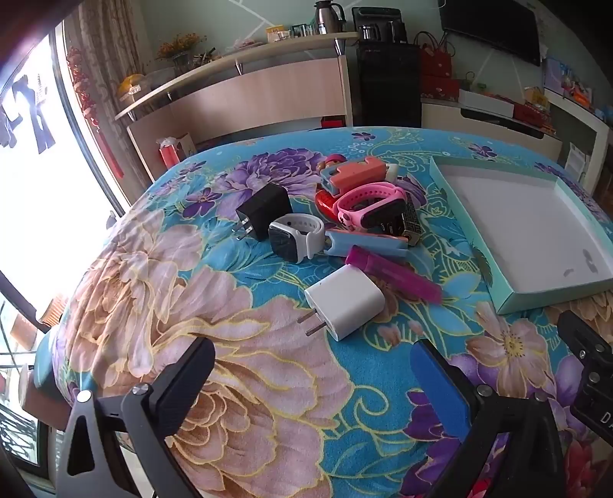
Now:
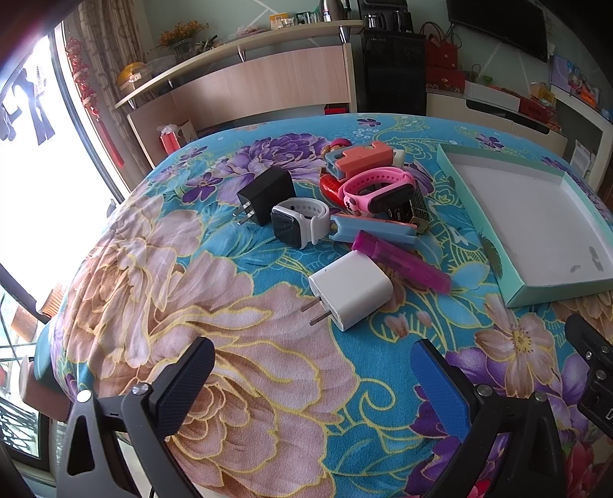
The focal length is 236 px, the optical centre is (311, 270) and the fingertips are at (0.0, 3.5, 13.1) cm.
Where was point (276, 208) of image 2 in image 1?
[273, 224]
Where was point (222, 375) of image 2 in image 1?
[223, 383]
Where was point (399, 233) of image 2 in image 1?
[391, 247]
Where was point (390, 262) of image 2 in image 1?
[382, 275]
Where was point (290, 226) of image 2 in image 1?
[287, 241]
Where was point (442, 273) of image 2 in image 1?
[434, 284]
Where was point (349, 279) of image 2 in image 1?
[343, 292]
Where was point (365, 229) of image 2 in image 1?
[358, 243]
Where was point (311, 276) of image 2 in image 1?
[307, 289]
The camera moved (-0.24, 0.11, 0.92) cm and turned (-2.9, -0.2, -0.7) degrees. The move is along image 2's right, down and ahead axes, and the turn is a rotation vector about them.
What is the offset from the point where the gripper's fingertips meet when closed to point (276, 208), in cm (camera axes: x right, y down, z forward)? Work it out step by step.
In image 1: (273, 224)
Lens distortion: small
With the camera's turn undone = (273, 224) rotated by (2.9, 0.2, 0.7) degrees = (274, 211)
Disparity in y = 211 - 208 = 3 px, too small to triangulate
Estimated depth: about 19.6 cm
Right of the camera: about -3.0 cm
Down from the camera: about -5.3 cm
From the fingertips = (right, down, depth) - fingertips = (-3.0, -5.3, 19.6) - (0.0, 3.5, 13.1) = (-3.0, -8.8, 6.5) cm
Between the fingers? no
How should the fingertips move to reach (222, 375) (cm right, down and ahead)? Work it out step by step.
In image 1: (223, 383)
Lens distortion: too large to triangulate
Estimated depth: about 14.6 cm
Right of the camera: about -6.2 cm
Down from the camera: about 7.4 cm
From the fingertips = (right, down, depth) - fingertips = (-6.2, 7.4, 14.6) - (0.0, 3.5, 13.1) = (-6.2, 3.9, 1.5) cm
Between the fingers? no
